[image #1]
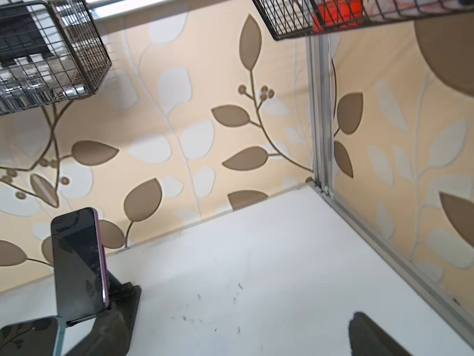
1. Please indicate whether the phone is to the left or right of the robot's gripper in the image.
left
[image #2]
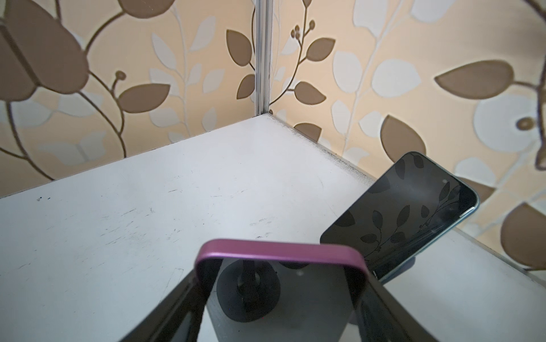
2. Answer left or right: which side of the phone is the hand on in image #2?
left
